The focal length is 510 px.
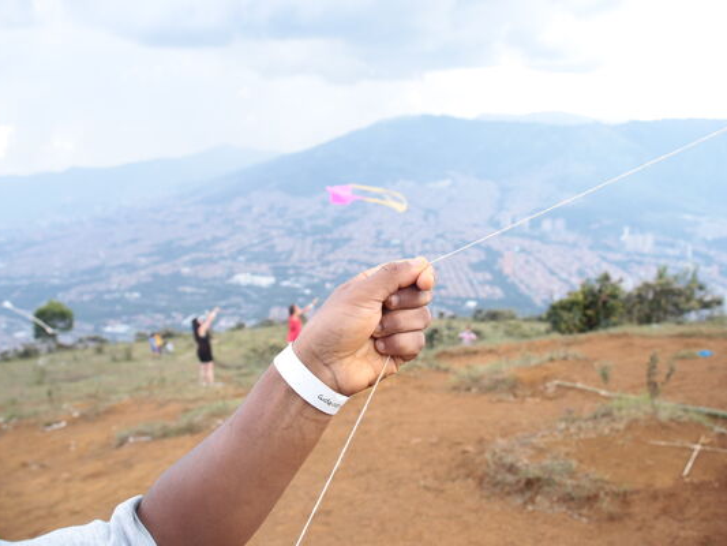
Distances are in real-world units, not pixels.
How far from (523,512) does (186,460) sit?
3608 mm

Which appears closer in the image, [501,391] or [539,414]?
[539,414]

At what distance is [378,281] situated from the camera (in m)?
1.57

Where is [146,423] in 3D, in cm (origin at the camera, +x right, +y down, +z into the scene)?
(-360, 250, 830)

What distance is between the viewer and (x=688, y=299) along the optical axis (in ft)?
54.3

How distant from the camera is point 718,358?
829 cm

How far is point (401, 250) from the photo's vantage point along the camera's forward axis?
4294cm

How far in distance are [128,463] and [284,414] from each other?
6.42 metres

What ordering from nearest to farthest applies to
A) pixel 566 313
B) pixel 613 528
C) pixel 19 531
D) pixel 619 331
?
pixel 613 528 < pixel 19 531 < pixel 619 331 < pixel 566 313

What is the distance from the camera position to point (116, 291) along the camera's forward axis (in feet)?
228

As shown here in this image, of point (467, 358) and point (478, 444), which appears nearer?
point (478, 444)

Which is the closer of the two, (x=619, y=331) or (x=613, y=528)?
(x=613, y=528)

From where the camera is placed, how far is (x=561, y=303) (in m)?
15.5

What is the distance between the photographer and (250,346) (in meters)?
18.6

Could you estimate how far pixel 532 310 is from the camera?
28.7 m

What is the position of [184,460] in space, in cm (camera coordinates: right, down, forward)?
(-56, 59, 156)

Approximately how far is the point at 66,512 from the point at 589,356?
8.33 meters

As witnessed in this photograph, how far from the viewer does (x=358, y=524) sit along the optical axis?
441 cm

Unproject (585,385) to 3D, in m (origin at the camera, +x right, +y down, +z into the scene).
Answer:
(3.27, 1.66, 7.54)

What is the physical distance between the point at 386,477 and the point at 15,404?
431 inches

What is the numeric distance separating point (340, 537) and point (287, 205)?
77.0 m

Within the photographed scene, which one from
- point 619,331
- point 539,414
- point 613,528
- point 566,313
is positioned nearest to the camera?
point 613,528

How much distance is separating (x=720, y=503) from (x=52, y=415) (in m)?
10.9
